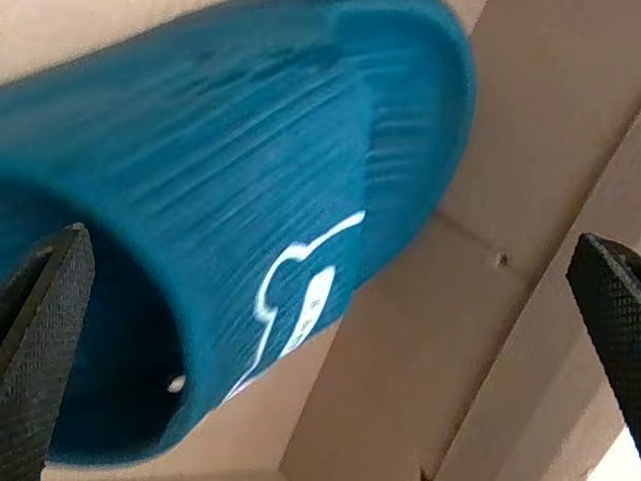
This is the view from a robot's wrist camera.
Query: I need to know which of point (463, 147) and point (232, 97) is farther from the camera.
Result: point (463, 147)
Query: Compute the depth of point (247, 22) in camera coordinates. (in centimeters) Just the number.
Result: 16.0
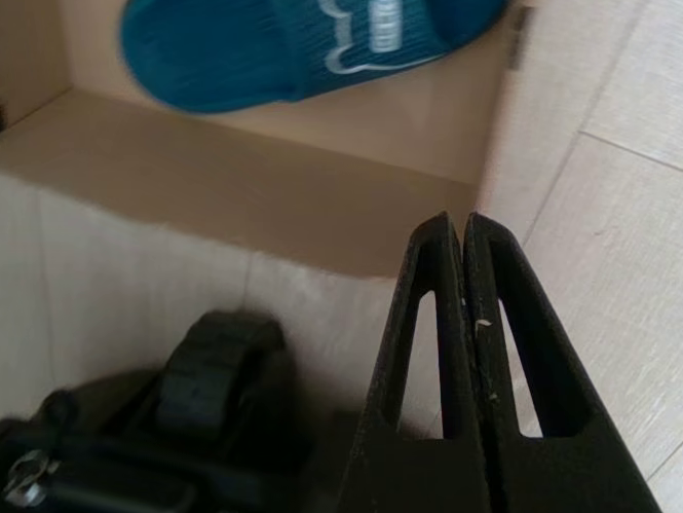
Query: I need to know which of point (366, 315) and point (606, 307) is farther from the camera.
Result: point (366, 315)
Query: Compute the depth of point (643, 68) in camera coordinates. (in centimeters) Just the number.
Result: 37.9
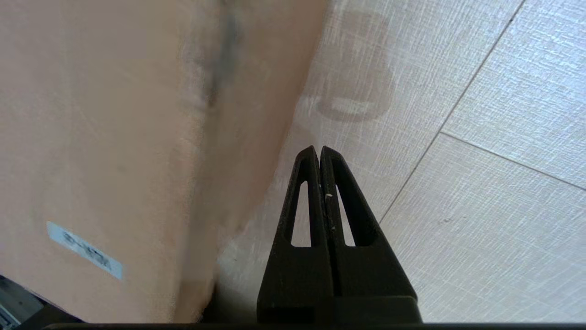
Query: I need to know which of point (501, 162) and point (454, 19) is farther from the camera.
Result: point (501, 162)
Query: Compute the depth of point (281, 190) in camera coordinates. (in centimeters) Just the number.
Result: 27.5
